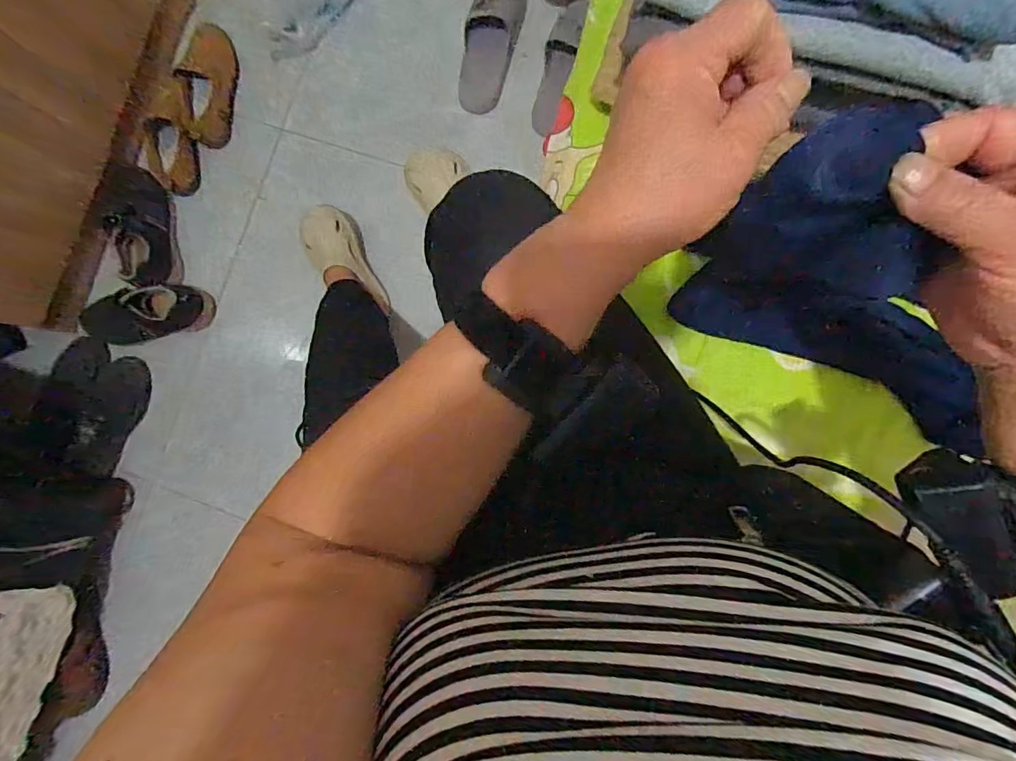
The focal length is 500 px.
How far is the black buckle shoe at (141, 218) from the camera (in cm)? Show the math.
Edge pixels: (131, 166), (148, 285)
Real size across the view ≈ 23.6 cm
Apparent size = √((148 − 131)² + (285 − 166)²) = 120 px
Depth = focal length × real size ÷ apparent size = 500 × 23.6 ÷ 120 = 98.3 cm
